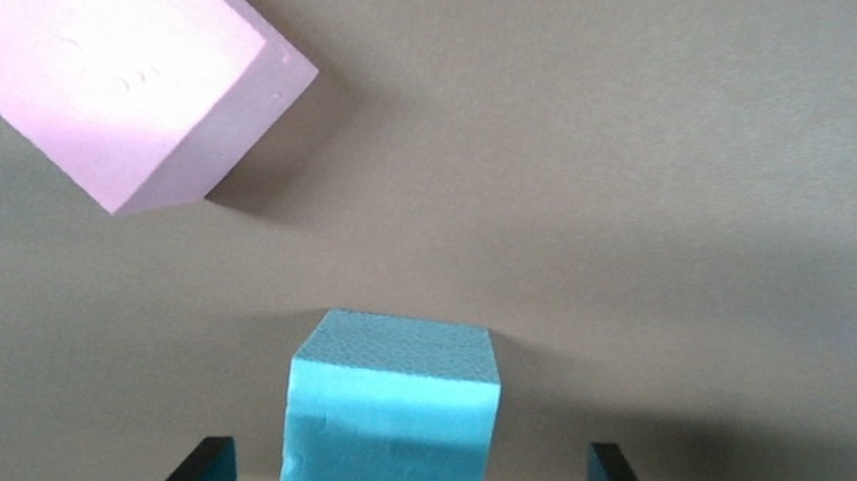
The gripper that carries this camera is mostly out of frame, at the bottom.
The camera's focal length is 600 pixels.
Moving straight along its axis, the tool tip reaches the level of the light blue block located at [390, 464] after 0.7 cm.
